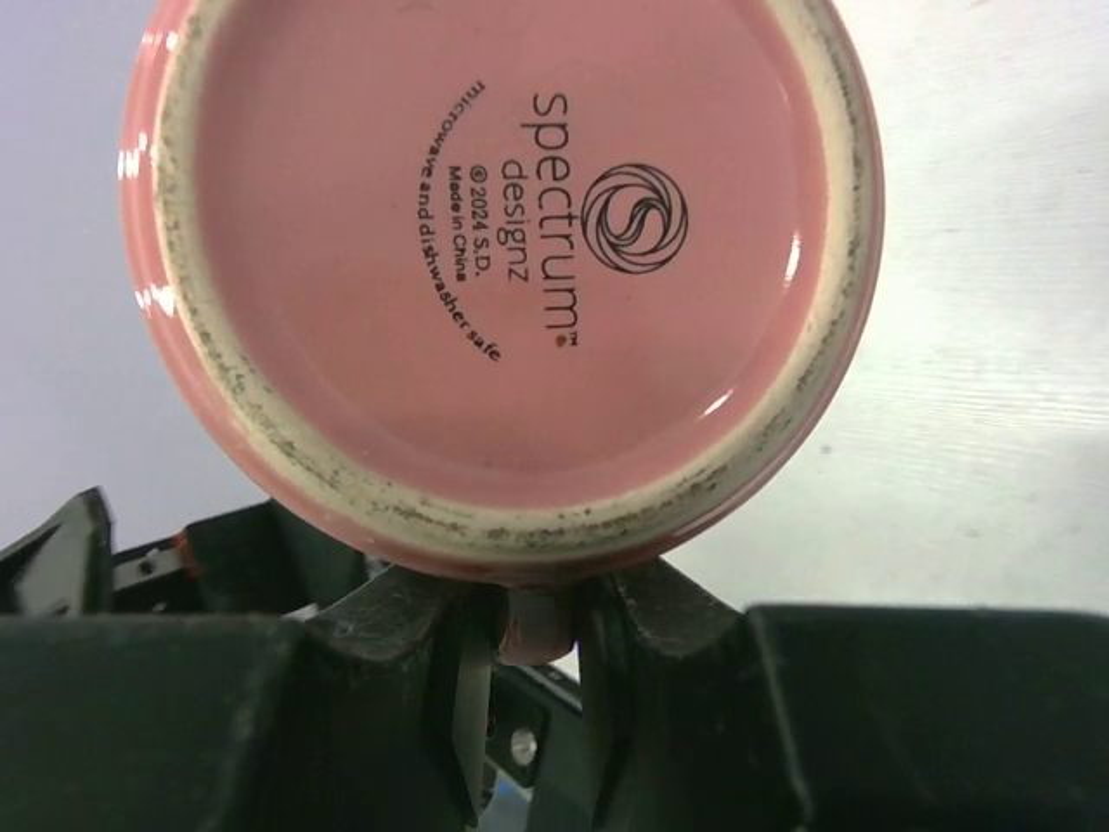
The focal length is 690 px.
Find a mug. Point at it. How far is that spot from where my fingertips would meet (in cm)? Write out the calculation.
Where the fingertips would meet: pixel (537, 499), depth ≈ 14.9 cm
Mug: pixel (506, 276), depth ≈ 7.7 cm
Forward = object depth − fingertip depth = 7.7 − 14.9 = -7.2 cm
Right of the fingertips ≈ -0.2 cm
Down from the fingertips ≈ -3.4 cm
Distance = √(forward² + right² + down²) = √((-7.2)² + (-0.2)² + (-3.4)²) = 8.0 cm
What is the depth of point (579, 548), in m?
0.079
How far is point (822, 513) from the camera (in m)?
0.416
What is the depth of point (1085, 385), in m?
0.325
